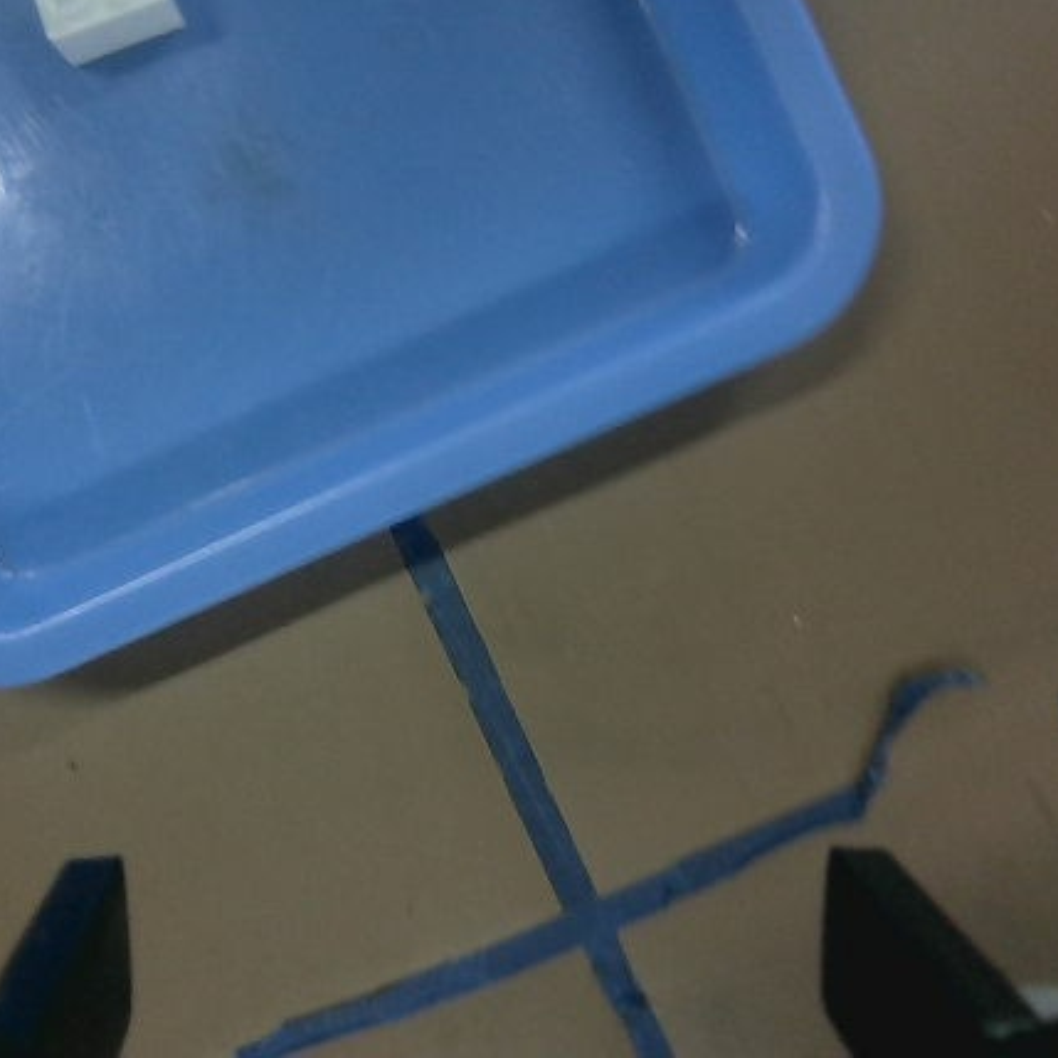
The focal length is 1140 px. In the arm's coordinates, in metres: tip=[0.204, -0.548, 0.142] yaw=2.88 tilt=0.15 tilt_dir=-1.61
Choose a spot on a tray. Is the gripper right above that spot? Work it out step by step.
Tray: at (492, 164)
Going straight down, the gripper lands at: (452, 715)
Gap right in the image ≈ 0.014 m
Gap up in the image ≈ 0.146 m
Image right, in the arm's axes = (cos(yaw), sin(yaw)) = (cos(2.88), sin(2.88)) = (-0.966, 0.259)
Image up, in the arm's axes = (-sin(yaw), cos(yaw)) = (-0.259, -0.966)
Move = gap right × image right + gap up × image up = 0.014 × (-0.966, 0.259) + 0.146 × (-0.259, -0.966) = (-0.051, -0.137) m
New position = tip + move = (0.204, -0.548) + (-0.051, -0.137) = (0.153, -0.685) m
Length of the move = √((-0.051)² + (-0.137)²) = 0.146 m
Lined up (within 0.02 m)? 0.146 ≥ 0.02, so no
